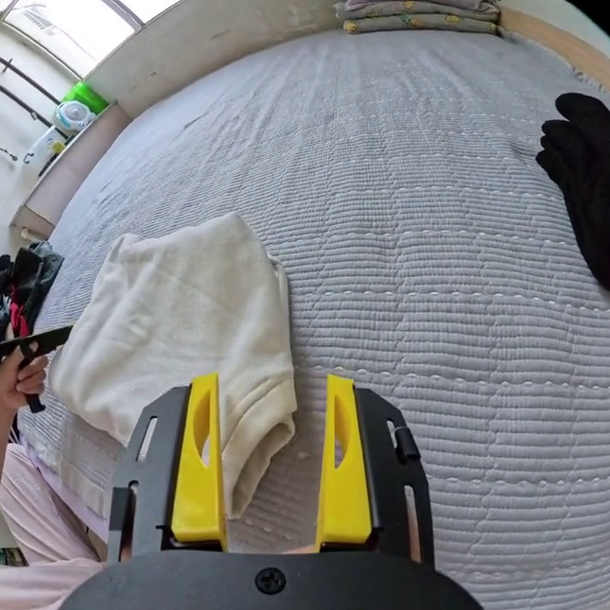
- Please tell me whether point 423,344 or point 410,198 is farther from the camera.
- In this photo, of point 423,344 and point 410,198, the more distant one is point 410,198.
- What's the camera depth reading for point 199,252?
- The depth of point 199,252 is 8.4 inches.
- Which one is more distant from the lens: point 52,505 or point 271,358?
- Of the pair point 52,505 and point 271,358, the one farther out is point 52,505.
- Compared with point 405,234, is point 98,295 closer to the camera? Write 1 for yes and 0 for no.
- 0
